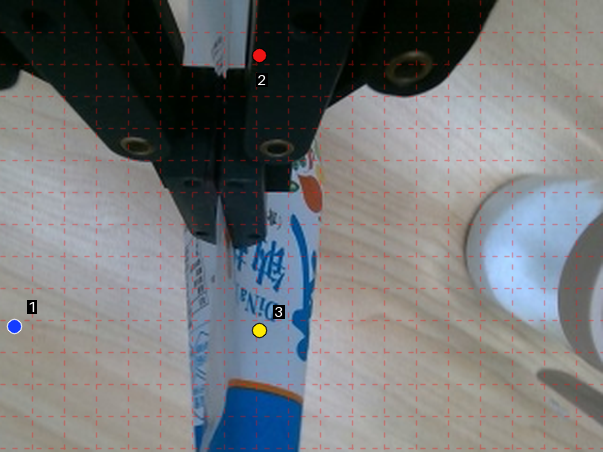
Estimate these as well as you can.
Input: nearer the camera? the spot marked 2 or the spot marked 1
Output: spot marked 2
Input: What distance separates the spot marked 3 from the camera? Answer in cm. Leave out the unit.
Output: 11.3
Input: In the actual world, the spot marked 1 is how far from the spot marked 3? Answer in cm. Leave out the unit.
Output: 18.6
